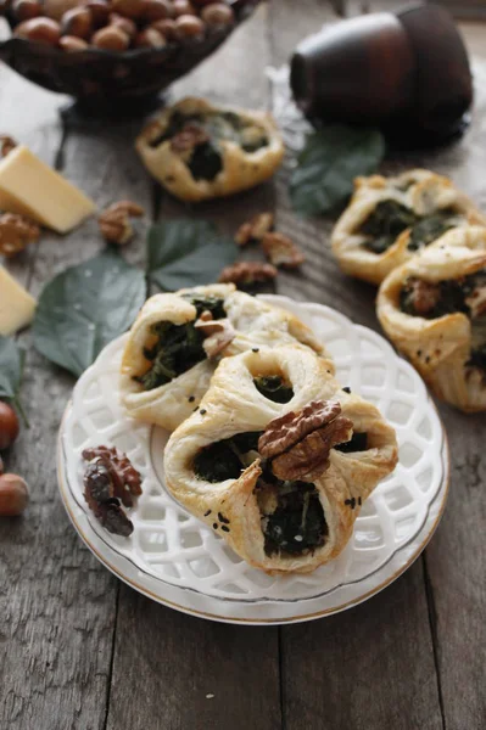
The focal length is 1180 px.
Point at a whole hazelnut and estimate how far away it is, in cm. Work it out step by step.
Location: (39, 31)
Edges: (15, 29), (60, 32)
Span in pixels = sqrt((60 - 15)**2 + (32 - 29)**2) = 45 px
Actual span ~ 2.6 cm
Depth = focal length * actual span / span in pixels = 1180 * 2.6 / 45 = 68.2 cm
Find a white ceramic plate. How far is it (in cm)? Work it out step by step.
Location: (201, 552)
Edges: (70, 516), (446, 472)
Span in pixels = sqrt((446 - 70)**2 + (516 - 472)**2) = 379 px
Actual span ~ 16.5 cm
Depth = focal length * actual span / span in pixels = 1180 * 16.5 / 379 = 51.4 cm
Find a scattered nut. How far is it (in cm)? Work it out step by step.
Location: (305, 439)
Edges: (272, 462), (344, 416)
Span in pixels = sqrt((344 - 272)**2 + (462 - 416)**2) = 85 px
Actual span ~ 3.4 cm
Depth = focal length * actual span / span in pixels = 1180 * 3.4 / 85 = 47.2 cm
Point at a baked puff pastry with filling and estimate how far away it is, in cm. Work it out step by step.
Location: (279, 460)
Edges: (255, 353), (303, 572)
Span in pixels = sqrt((303 - 255)**2 + (572 - 353)**2) = 224 px
Actual span ~ 9.3 cm
Depth = focal length * actual span / span in pixels = 1180 * 9.3 / 224 = 49.0 cm
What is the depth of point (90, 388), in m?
0.556
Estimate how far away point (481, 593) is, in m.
0.526
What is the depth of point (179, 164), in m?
0.679
